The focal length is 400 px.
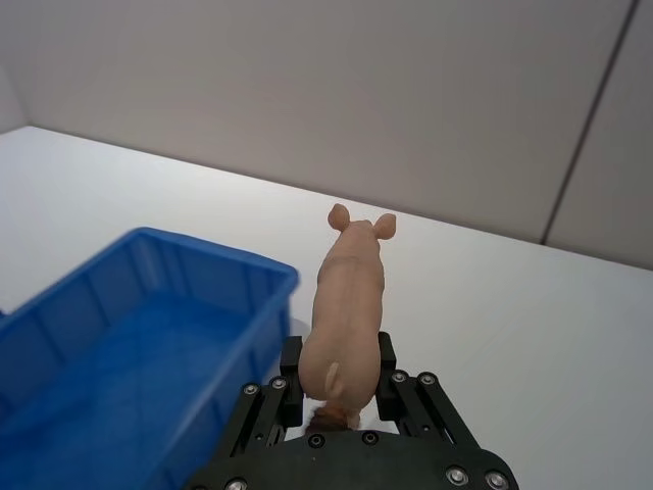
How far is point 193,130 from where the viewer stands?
2.125 ft

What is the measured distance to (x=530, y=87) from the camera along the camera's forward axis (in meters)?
0.413

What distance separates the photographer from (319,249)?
1.568 ft

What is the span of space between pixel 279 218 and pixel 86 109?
0.482 m

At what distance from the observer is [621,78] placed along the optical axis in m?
0.376

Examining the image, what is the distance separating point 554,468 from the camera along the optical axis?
0.271 m

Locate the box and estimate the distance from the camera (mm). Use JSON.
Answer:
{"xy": [153, 245], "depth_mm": 380}

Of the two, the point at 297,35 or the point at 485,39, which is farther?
the point at 297,35

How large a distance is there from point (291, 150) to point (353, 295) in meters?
0.457

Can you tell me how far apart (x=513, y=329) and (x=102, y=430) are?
35.4 cm

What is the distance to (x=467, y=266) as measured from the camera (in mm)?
450

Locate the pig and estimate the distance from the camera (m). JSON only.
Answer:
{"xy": [346, 295], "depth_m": 0.162}

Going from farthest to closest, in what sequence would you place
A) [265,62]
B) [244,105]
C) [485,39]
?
[244,105] → [265,62] → [485,39]

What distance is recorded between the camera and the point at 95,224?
0.527 m

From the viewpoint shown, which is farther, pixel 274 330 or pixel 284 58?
pixel 284 58

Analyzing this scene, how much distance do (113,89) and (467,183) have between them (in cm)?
59.3

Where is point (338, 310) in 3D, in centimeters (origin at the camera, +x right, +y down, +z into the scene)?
(0.5, 2.6, 15.8)

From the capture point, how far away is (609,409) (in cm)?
30.7

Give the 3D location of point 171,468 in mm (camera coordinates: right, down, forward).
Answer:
(-87, 127, 228)
